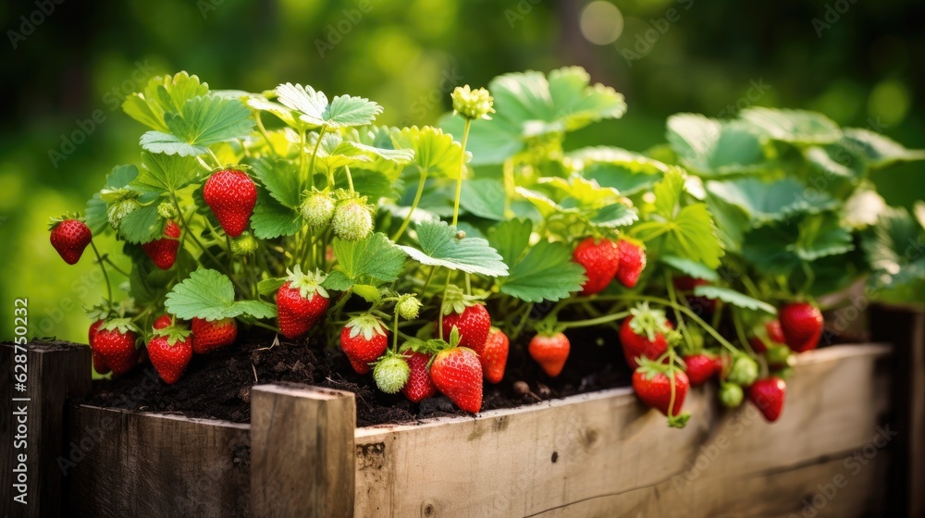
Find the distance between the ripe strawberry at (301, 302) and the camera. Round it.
approx. 64 centimeters
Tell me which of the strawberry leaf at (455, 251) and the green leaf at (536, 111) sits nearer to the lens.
the strawberry leaf
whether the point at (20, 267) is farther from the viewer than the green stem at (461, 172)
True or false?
true
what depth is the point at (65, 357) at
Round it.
approx. 68 centimeters
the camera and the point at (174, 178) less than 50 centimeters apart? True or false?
false
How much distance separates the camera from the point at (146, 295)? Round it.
approx. 70 centimeters
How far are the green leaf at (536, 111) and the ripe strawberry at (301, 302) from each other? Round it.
approx. 34 centimeters
